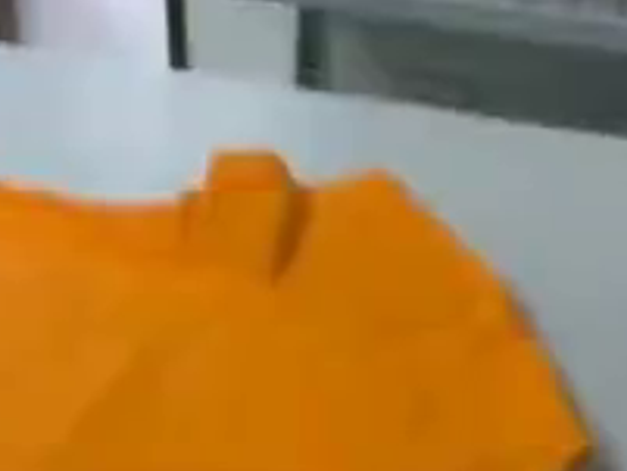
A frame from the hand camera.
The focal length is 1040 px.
pixel (591, 354) camera range = 44.5cm.
range to pixel (204, 182) = 60.4cm.
Euclidean the shirt @ (26, 357)–pixel (116, 210) = 13.0cm.
